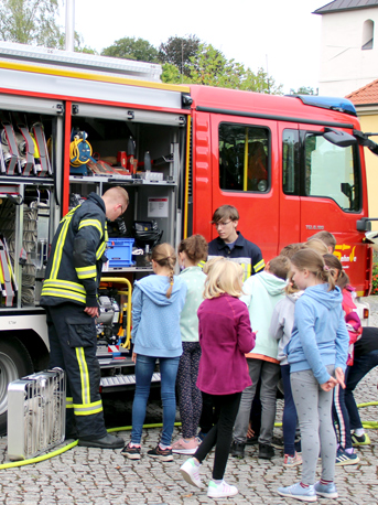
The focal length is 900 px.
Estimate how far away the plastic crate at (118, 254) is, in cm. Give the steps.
Edges: (119, 237), (119, 267)
Physical span ≈ 25.5 cm
Span in the image = 267 - 237 = 30 px
Depth = focal length * physical span / span in the image = 900 * 25.5 / 30 = 765.0 cm
